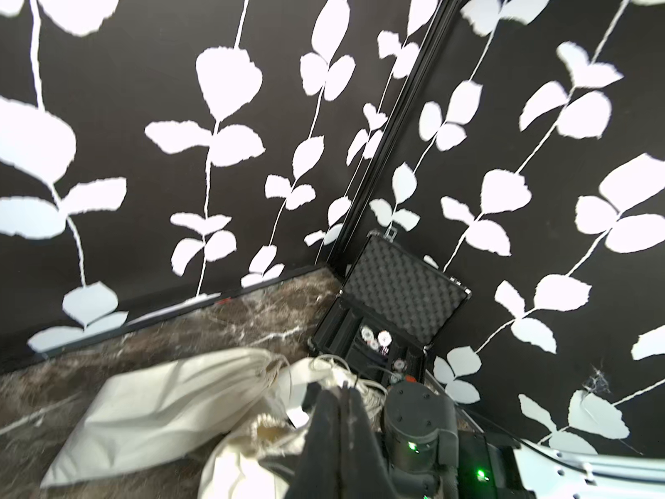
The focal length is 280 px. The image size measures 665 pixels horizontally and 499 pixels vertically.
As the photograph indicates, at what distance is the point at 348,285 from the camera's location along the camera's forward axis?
2.753 feet

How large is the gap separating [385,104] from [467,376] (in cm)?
73.1

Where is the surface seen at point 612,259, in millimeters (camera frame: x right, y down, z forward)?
(544, 19, 525)

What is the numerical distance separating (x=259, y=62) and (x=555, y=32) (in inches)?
22.57

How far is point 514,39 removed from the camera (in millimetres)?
569

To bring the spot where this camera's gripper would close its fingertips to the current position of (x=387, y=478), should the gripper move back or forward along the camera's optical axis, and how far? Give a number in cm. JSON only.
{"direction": "back", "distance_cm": 3.6}

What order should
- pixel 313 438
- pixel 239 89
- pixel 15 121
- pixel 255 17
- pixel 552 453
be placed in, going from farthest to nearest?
1. pixel 239 89
2. pixel 255 17
3. pixel 15 121
4. pixel 552 453
5. pixel 313 438

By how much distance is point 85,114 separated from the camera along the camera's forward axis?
14.17 inches

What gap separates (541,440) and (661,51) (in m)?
0.775

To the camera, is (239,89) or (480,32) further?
(480,32)

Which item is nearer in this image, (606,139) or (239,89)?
(239,89)

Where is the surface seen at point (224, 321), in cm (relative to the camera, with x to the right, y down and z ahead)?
(-25.5, 15.8, 67.3)

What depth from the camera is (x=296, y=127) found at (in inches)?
22.96

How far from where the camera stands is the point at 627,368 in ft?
1.766

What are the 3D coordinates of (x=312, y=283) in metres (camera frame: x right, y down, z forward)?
(-0.063, 0.099, 0.885)

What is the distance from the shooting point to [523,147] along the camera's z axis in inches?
23.30

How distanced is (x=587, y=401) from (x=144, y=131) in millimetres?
967

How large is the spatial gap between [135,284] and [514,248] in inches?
32.29

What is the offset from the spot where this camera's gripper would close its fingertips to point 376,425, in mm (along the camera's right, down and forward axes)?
(78, 252, 418)

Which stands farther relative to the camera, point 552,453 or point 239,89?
point 239,89

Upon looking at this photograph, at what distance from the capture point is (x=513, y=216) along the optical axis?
62.9cm

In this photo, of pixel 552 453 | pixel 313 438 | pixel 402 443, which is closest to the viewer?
pixel 313 438

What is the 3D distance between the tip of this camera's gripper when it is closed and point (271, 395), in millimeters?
435

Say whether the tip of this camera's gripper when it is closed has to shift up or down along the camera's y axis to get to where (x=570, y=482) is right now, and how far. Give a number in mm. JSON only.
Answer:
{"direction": "down", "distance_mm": 162}

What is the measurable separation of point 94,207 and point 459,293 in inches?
30.19

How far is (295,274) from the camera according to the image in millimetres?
902

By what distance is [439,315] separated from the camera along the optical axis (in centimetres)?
76.2
